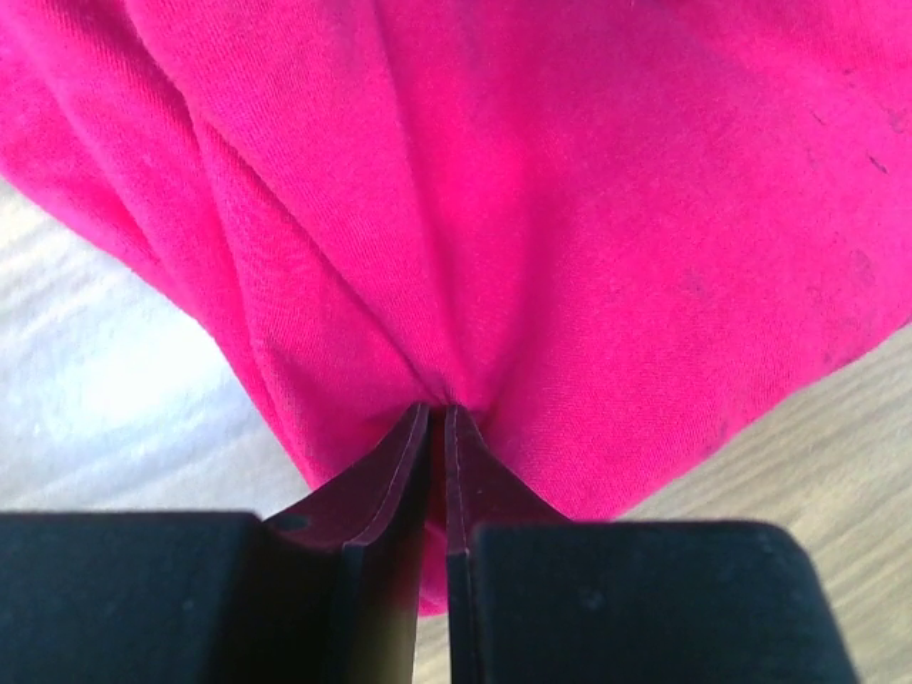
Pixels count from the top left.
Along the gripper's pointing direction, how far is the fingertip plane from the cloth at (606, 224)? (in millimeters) 34 mm.
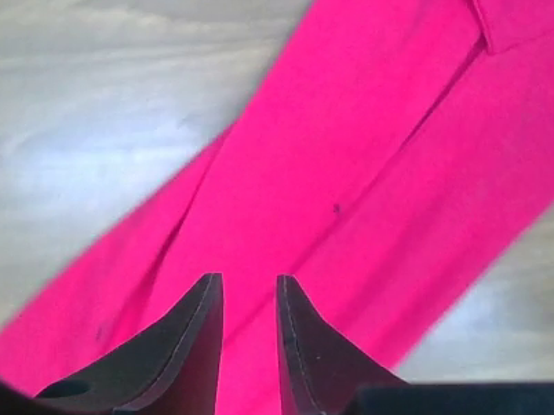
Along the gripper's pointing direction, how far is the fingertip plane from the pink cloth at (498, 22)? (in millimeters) 201 mm.
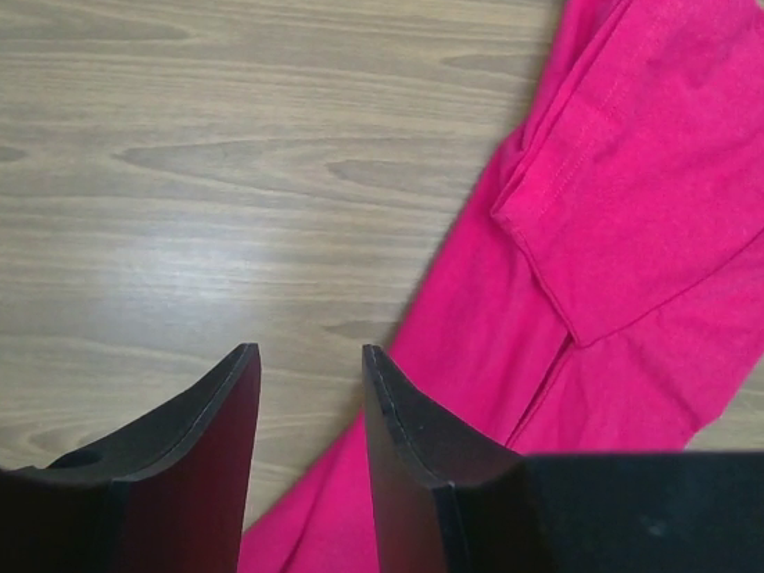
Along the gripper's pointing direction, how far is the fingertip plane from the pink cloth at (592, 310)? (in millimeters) 110 mm.
